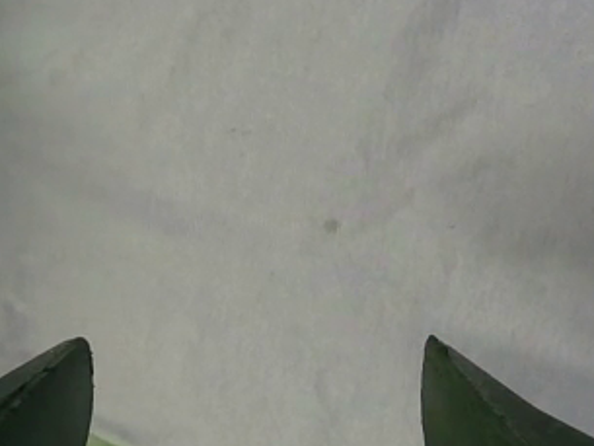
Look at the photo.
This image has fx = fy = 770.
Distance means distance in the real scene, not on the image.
* **Distance (point x=174, y=365, point x=201, y=113):** 3.6 inches
* **point x=312, y=423 distance from point x=20, y=110:** 6.6 inches
* **lens-to-point x=80, y=236 distance:** 11.4 inches
* **depth of point x=174, y=365:** 10.7 inches
* **farther from lens, point x=88, y=273 or point x=298, y=250:** Point x=88, y=273
* **closer to viewer point x=312, y=423 vs point x=20, y=110:** Point x=312, y=423
